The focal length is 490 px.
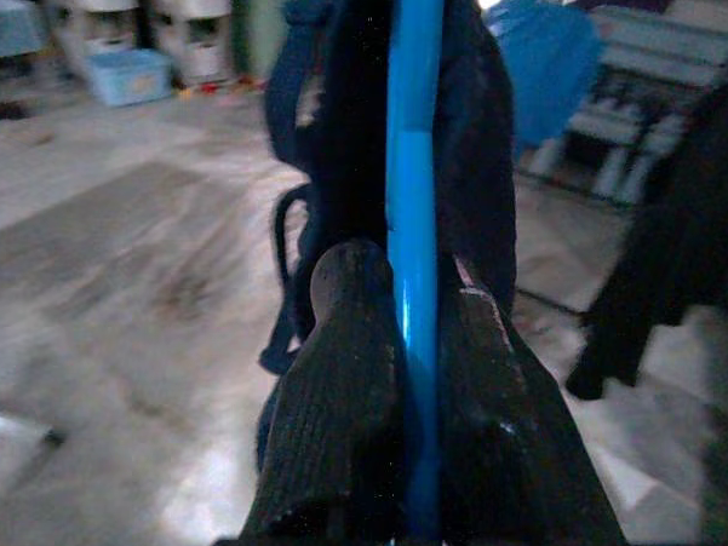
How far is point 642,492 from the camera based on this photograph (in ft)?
2.981

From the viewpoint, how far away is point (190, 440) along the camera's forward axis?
0.897m

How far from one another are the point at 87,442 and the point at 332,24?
971 mm

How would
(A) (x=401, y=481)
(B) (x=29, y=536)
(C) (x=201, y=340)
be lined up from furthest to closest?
(C) (x=201, y=340), (B) (x=29, y=536), (A) (x=401, y=481)

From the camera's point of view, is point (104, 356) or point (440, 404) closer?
point (440, 404)

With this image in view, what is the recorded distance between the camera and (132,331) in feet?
3.513

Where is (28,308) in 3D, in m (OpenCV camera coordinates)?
(-0.740, 0.077, 1.087)

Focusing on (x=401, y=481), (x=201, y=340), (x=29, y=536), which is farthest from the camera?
(x=201, y=340)

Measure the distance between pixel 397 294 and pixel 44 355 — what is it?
113.9cm

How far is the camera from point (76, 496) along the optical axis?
31.88 inches

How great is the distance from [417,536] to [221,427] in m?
0.933

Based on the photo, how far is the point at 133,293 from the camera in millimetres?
1161

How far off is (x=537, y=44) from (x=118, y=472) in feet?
3.199

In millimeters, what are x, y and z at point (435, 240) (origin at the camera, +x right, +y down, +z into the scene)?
(12, -5, 80)

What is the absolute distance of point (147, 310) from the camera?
3.677ft

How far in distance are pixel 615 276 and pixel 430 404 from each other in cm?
74.1

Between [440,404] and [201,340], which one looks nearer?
[440,404]

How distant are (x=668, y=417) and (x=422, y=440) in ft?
3.952

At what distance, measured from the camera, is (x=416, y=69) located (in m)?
0.085

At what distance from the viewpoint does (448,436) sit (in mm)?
61

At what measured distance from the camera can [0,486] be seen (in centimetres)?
81.2

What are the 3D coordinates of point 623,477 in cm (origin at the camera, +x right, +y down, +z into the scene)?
(48.5, 38.3, 92.9)

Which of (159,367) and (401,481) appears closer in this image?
(401,481)
